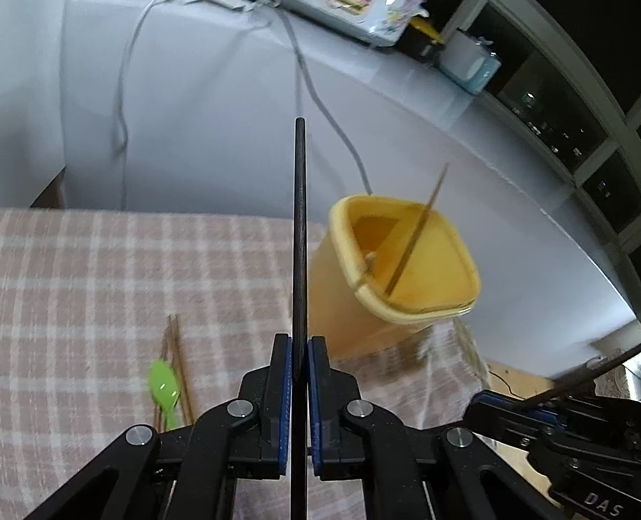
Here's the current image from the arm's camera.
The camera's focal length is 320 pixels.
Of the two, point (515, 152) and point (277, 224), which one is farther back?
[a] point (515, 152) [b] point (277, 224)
a
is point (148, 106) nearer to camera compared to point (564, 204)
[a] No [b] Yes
b
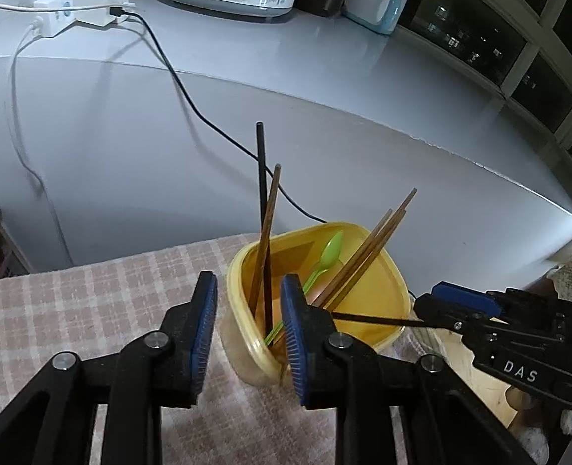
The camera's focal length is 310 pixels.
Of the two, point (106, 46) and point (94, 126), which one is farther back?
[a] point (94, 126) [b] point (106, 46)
a
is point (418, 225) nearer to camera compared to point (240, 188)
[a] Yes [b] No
b
